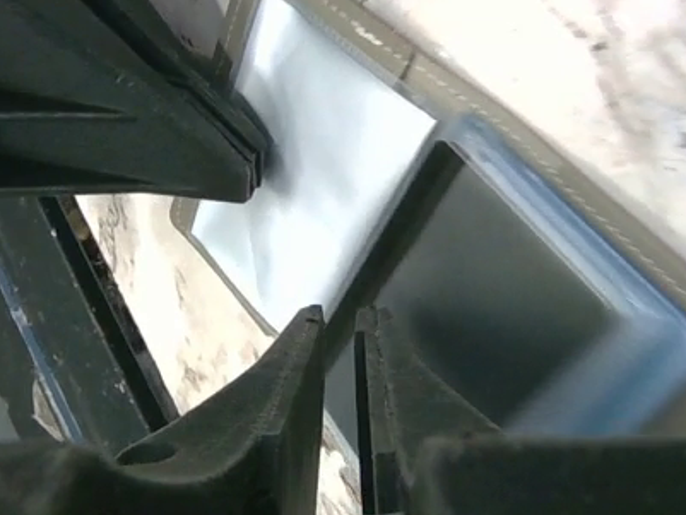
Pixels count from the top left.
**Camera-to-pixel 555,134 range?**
14.3 cm

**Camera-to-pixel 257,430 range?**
8.3 cm

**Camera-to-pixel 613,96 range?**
13.3 cm

